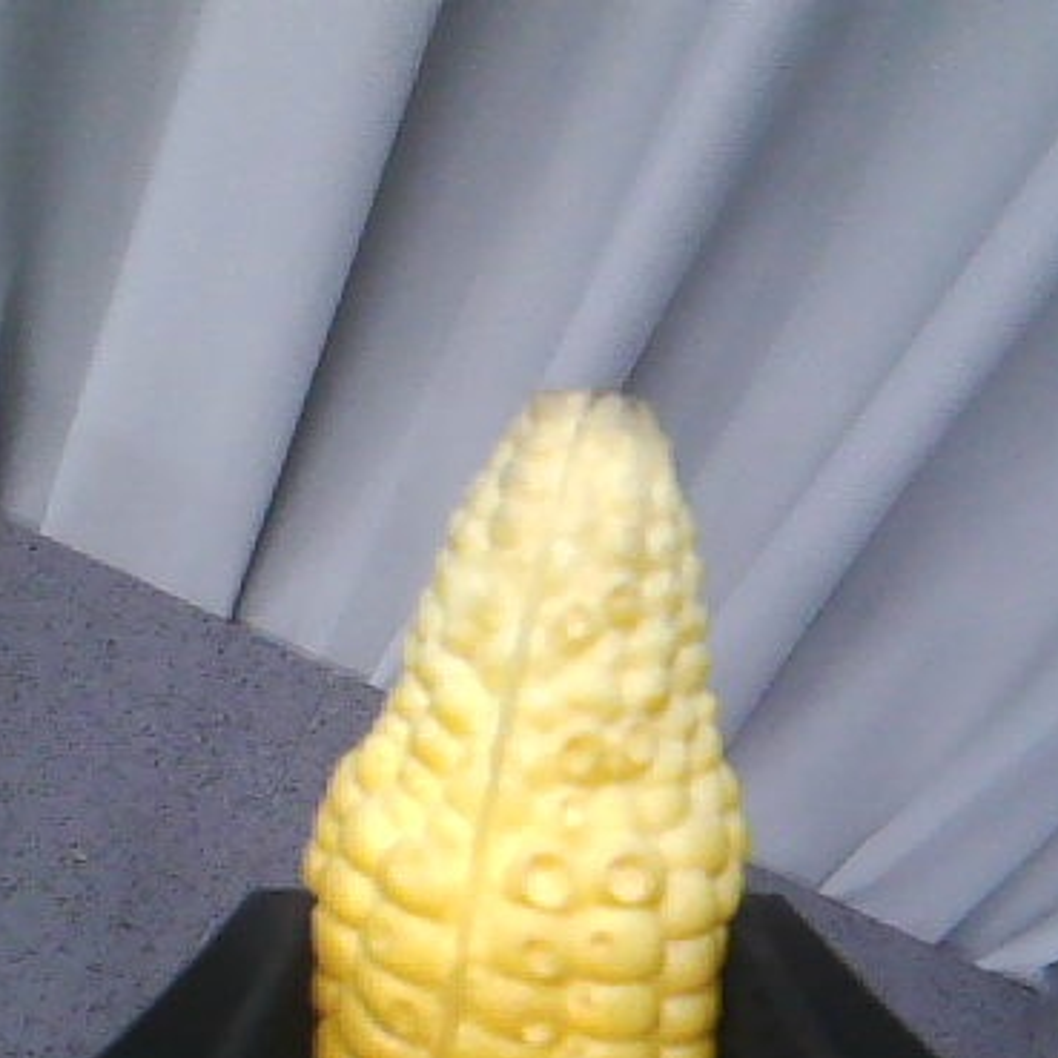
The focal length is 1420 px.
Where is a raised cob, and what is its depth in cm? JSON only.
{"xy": [529, 864], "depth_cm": 10.6}
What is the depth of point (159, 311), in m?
0.584
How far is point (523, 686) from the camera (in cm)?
10.8
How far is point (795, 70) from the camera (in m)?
0.488
